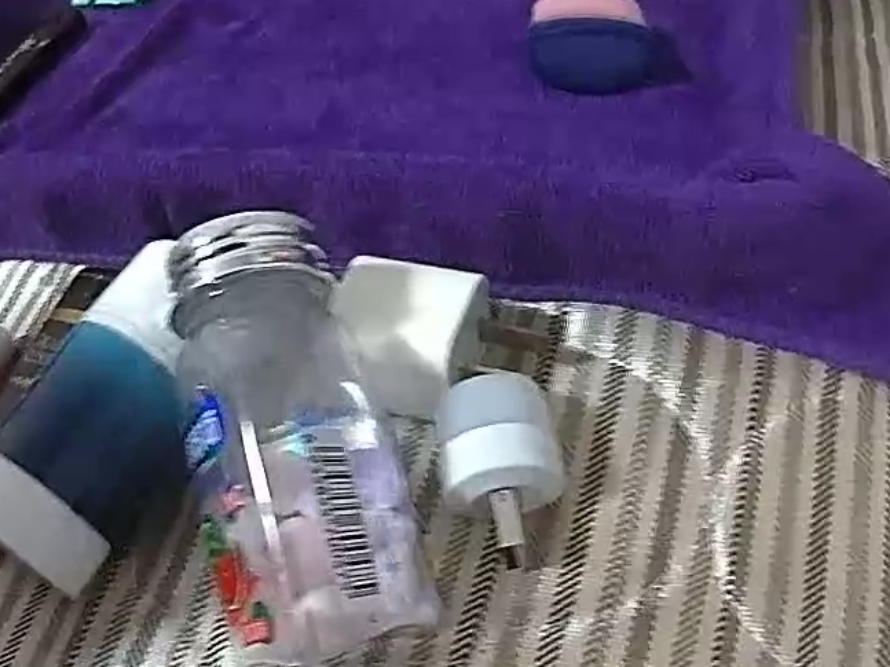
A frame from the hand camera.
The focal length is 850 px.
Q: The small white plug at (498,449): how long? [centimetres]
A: 3.7
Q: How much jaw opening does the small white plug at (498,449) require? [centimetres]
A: 2.3
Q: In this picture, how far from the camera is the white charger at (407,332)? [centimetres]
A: 17.1
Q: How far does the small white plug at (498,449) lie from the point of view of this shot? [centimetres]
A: 15.5
